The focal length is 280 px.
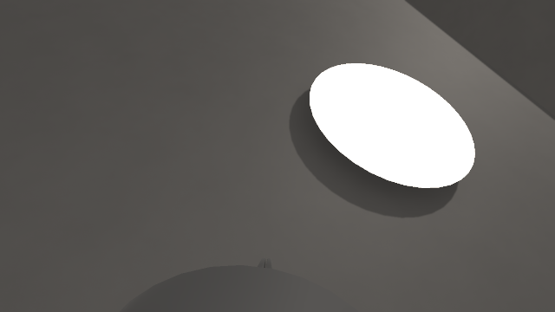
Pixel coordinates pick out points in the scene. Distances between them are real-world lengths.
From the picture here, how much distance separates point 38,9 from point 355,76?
1.528ft

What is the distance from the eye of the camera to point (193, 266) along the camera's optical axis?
0.228 metres

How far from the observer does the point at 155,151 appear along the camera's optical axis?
28.9 cm

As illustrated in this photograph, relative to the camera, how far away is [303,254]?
0.826ft

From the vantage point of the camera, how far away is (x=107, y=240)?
0.228 meters

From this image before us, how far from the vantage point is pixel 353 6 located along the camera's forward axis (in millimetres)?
616

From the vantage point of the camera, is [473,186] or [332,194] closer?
[332,194]

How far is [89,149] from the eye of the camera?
27.6cm

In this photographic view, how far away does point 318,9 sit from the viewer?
22.49 inches

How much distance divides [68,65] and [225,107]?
0.197 metres

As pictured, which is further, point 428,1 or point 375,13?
point 428,1

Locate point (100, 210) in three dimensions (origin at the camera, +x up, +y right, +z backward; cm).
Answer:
(-4.7, -15.4, -24.2)

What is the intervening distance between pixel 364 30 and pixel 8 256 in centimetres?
60.2

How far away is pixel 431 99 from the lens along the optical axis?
0.413m

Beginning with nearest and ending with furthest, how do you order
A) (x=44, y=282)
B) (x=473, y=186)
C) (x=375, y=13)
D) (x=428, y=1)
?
1. (x=44, y=282)
2. (x=473, y=186)
3. (x=375, y=13)
4. (x=428, y=1)

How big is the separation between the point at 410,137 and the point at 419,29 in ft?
1.210

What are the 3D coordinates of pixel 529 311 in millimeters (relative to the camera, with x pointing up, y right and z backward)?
(-145, 234, -259)
